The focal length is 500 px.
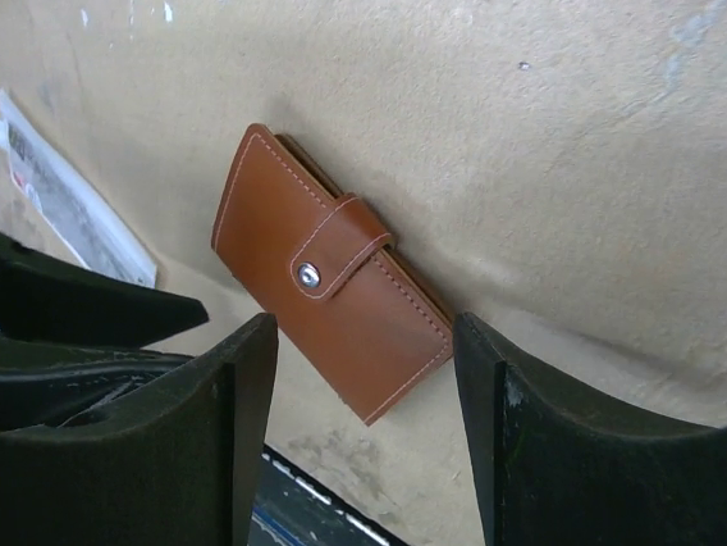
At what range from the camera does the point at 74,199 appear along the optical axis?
323 mm

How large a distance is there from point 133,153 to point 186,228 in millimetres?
50

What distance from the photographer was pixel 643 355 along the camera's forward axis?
5.39 inches

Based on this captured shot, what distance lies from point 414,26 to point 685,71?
0.07 meters

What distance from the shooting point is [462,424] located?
19.2cm

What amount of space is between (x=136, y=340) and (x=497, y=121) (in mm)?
188

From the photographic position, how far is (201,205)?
0.24 meters

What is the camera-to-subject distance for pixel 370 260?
16.2 centimetres

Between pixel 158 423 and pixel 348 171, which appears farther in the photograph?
pixel 348 171

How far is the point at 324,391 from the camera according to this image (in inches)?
9.49

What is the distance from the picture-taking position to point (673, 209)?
118 millimetres

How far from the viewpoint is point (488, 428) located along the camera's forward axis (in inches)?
4.22

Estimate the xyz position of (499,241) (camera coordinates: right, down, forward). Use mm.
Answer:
(41, -9, 151)

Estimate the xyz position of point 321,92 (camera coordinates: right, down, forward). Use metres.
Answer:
(-0.014, -0.061, 0.170)

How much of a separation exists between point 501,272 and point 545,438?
0.09 meters

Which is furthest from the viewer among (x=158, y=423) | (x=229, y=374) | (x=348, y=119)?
(x=348, y=119)

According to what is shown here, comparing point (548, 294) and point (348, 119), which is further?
point (348, 119)

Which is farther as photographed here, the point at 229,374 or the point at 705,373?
the point at 705,373

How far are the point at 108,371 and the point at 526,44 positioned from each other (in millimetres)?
172

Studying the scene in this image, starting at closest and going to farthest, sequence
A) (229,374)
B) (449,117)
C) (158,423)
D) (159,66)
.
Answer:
(158,423) < (229,374) < (449,117) < (159,66)

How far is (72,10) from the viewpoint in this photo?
9.74 inches

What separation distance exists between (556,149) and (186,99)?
16.1 centimetres

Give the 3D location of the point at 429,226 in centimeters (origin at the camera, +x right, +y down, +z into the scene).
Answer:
(2.2, -1.5, 16.5)
